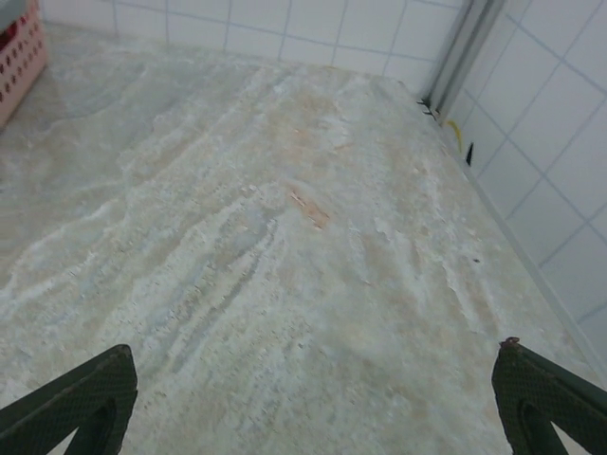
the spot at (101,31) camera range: 18.0 inches.
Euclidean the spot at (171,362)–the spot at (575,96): 16.5 inches.
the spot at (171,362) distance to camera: 7.8 inches.
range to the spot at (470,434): 8.0 inches.
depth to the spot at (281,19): 18.6 inches.
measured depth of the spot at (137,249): 9.6 inches.
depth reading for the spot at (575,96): 14.1 inches.
